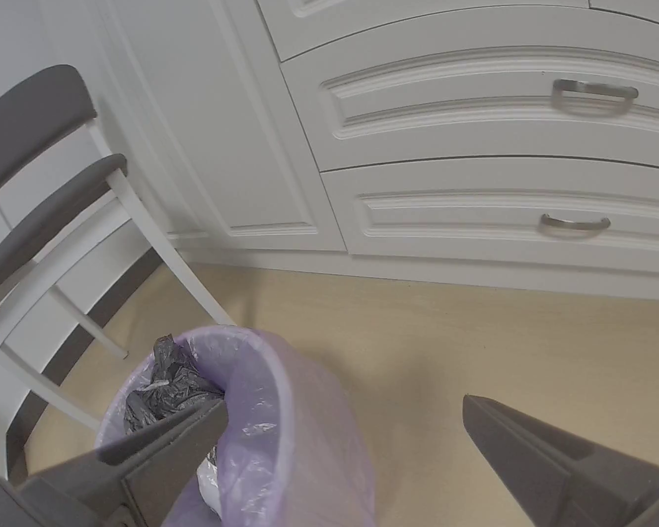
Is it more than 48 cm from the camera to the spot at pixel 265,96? No
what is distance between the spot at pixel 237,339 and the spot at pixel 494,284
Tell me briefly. ~45.1 cm
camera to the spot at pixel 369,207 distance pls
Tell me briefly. I'd estimate 43.4 cm.
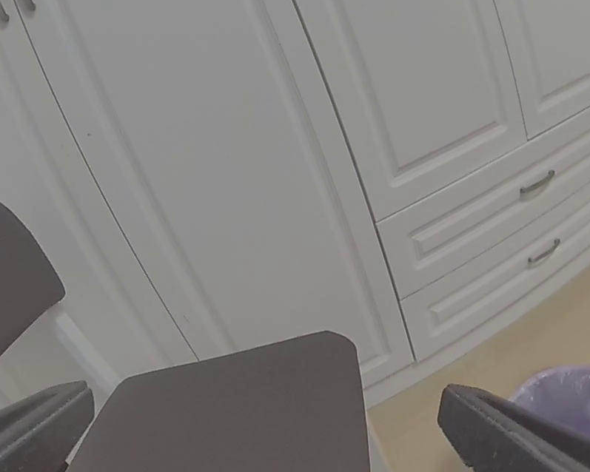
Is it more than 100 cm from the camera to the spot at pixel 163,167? No
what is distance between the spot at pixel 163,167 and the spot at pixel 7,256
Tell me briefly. ~26.3 cm
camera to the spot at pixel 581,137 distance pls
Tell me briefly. I'd estimate 78.3 cm.
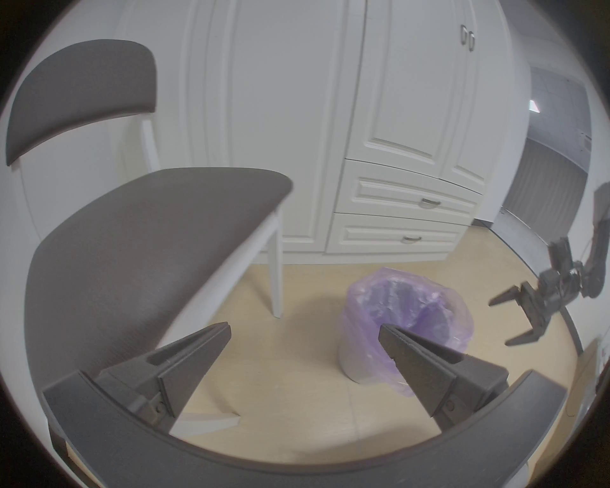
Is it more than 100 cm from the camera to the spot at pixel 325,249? No
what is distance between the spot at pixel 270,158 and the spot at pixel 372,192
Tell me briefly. ~34.6 cm
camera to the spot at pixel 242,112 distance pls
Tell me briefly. I'd estimate 34.3 cm.
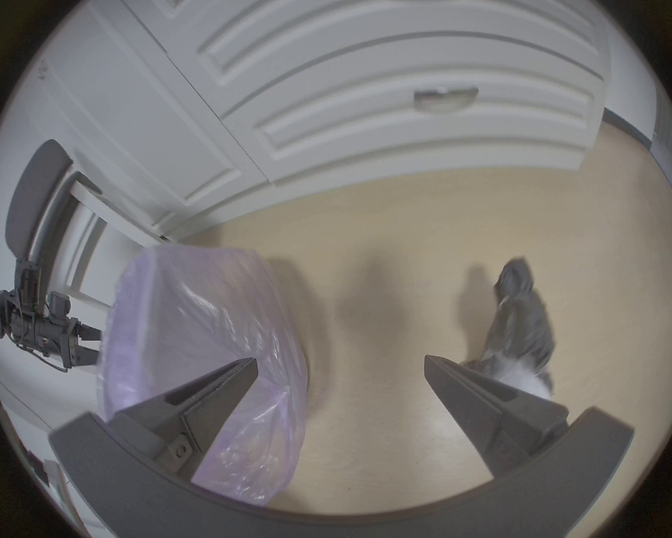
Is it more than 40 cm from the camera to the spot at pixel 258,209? Yes
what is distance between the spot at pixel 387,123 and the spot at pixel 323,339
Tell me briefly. ~38.5 cm
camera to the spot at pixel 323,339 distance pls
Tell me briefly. I'd estimate 28.3 cm.
